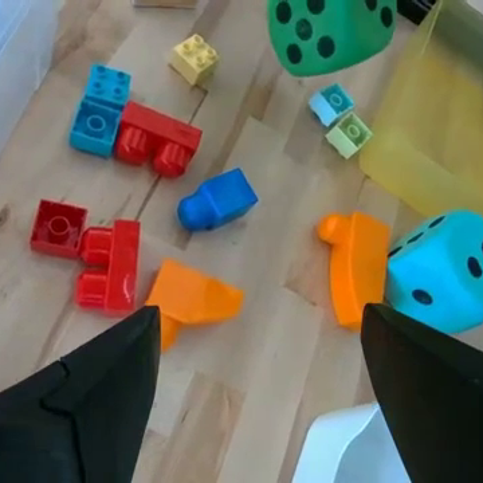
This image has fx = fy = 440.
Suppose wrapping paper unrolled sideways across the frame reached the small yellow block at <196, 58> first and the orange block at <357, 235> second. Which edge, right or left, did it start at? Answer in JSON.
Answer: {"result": "left"}
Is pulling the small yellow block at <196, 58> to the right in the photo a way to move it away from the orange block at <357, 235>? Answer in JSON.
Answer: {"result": "no"}
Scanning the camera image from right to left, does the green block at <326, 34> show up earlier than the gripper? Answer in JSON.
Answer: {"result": "yes"}
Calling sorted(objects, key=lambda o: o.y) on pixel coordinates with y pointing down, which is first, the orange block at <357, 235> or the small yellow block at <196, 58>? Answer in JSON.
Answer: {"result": "the small yellow block"}
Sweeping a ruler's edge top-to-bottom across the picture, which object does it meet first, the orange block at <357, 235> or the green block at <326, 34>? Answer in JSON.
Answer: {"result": "the green block"}
